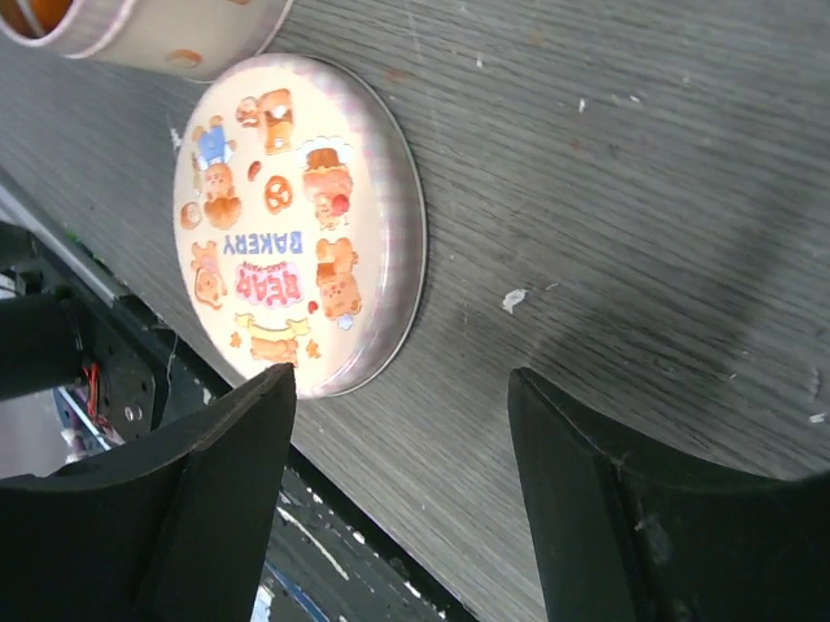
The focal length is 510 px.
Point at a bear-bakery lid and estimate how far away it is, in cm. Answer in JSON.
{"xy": [301, 219], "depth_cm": 18.5}
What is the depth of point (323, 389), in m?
0.195
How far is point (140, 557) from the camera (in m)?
0.066
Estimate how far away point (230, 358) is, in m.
0.228
